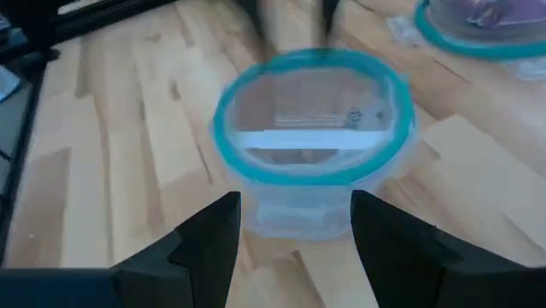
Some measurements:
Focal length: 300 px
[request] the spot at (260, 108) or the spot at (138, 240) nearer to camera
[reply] spot at (260, 108)
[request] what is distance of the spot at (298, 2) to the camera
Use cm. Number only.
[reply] 44.7
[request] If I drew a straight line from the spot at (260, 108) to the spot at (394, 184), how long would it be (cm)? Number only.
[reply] 12.4
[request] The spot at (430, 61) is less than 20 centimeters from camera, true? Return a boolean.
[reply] False
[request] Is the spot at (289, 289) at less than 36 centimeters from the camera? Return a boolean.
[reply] True
